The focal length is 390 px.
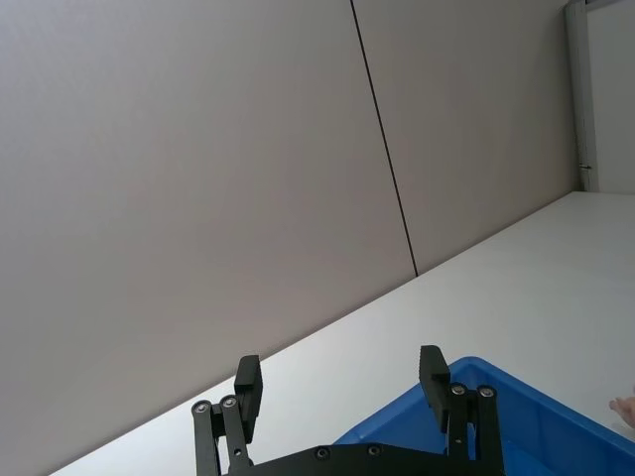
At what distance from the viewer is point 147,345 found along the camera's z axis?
0.474 metres

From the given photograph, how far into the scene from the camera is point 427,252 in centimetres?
65.1

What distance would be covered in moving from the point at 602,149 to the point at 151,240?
78.1 cm

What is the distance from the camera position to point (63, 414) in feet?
1.449

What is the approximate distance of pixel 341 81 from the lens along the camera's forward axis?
541 mm

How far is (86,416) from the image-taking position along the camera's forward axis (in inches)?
17.86

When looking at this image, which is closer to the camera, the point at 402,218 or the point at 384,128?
the point at 384,128

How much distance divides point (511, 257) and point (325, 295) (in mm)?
301

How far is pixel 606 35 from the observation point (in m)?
0.647

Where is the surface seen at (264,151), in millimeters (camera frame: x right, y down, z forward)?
(-71, -105, 507)

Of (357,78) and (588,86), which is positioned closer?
(357,78)

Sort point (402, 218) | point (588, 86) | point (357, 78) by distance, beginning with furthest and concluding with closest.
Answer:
point (588, 86) > point (402, 218) > point (357, 78)

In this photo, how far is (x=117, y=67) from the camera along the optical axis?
0.422m

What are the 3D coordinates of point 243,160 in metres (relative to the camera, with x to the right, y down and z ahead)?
(-0.096, -0.091, 0.497)

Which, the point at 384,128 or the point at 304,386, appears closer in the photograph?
the point at 304,386

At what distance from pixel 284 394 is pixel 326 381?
5.2 cm

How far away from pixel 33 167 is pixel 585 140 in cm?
87.4

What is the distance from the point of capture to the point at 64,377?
438 mm

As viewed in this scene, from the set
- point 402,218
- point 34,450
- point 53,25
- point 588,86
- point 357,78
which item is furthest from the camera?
point 588,86

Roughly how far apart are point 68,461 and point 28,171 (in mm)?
334

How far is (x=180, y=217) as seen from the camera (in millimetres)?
472

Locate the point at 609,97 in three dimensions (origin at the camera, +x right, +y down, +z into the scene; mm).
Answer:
(506, -234, 674)

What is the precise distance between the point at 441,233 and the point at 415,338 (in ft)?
0.750
